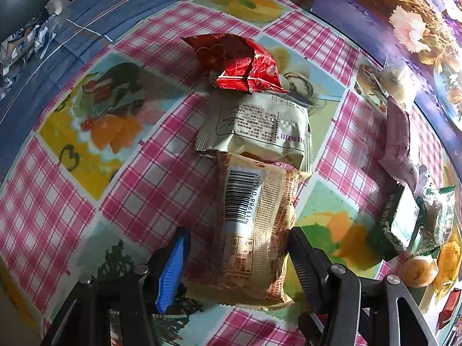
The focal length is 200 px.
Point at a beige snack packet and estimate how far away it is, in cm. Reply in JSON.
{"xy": [264, 126], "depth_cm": 13.9}
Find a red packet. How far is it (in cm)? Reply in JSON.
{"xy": [244, 66], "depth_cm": 12.5}
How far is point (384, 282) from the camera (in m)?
0.060
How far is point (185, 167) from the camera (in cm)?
14.1
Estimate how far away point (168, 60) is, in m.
0.160
